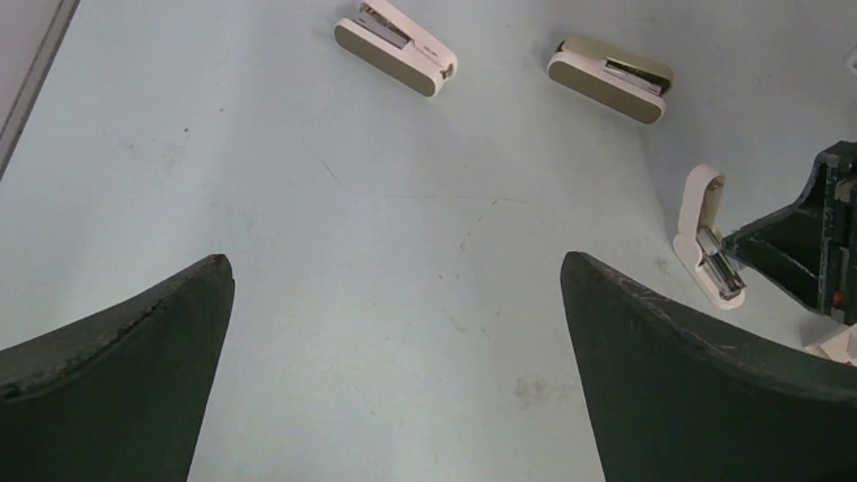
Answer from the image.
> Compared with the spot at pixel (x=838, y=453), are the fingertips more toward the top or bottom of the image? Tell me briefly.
The fingertips are nearer the top of the image than the spot at pixel (x=838, y=453).
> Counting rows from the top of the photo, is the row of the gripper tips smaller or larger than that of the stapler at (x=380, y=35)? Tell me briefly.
The row number is larger for the gripper tips.
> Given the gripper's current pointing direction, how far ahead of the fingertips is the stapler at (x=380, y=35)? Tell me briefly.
Something like 32.3 cm.
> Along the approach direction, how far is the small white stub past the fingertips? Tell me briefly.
Still 8.9 cm.
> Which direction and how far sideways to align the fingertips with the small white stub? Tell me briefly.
That's 32.9 cm right.
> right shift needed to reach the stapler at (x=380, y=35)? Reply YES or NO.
NO
